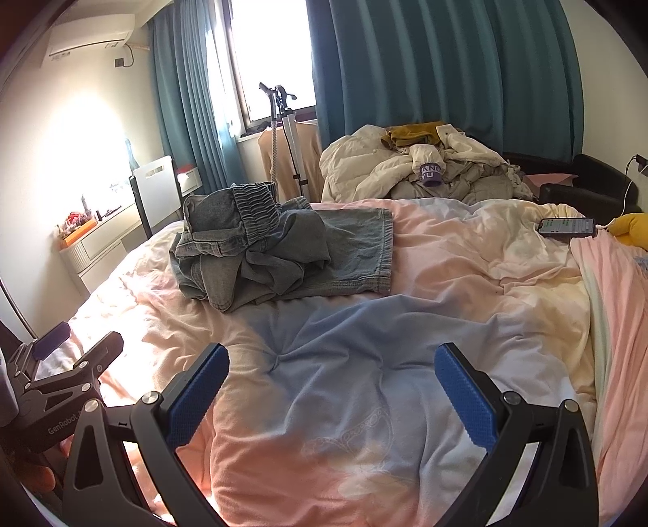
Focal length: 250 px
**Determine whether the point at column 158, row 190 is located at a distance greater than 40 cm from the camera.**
yes

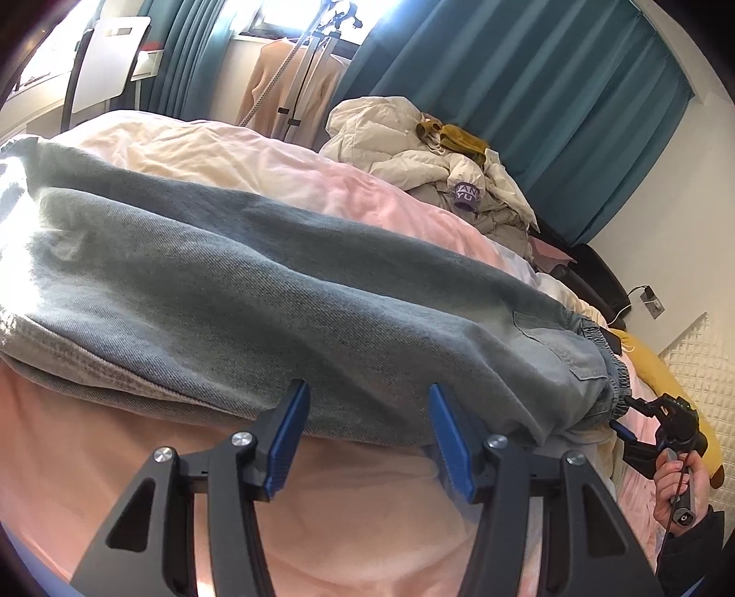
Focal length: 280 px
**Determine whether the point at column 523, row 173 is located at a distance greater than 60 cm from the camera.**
yes

